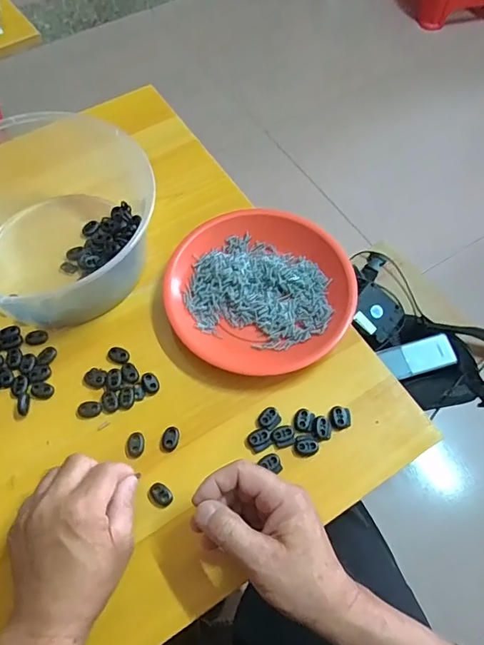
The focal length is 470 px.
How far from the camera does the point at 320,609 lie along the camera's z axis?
31.5 centimetres

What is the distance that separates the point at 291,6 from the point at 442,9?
0.50 m

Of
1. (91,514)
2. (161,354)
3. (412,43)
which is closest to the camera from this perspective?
(91,514)

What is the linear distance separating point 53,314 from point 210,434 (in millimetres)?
198

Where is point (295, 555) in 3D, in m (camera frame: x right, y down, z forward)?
(0.036, 0.159, 0.324)

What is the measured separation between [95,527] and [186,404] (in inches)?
5.77

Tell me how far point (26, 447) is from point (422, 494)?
2.180ft

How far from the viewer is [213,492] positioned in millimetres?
359

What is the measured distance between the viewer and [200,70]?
1.80m

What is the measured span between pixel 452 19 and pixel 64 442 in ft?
5.87

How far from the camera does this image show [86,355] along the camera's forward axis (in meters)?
0.48

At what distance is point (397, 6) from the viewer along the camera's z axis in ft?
5.49

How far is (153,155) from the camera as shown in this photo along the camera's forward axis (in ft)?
1.94

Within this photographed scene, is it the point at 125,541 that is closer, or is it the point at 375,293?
the point at 125,541

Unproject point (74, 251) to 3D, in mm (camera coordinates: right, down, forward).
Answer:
(-189, -80, 535)

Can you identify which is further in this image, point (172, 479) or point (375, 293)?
point (375, 293)

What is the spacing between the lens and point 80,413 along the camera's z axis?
1.476ft

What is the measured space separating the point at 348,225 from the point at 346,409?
35.17 inches

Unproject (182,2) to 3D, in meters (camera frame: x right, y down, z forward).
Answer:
(-0.212, -1.138, 1.683)

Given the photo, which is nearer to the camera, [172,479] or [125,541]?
[125,541]

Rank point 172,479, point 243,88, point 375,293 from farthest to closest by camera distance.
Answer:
point 243,88 → point 375,293 → point 172,479

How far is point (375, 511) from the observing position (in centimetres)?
86.5

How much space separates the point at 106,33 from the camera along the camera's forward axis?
169.4 cm
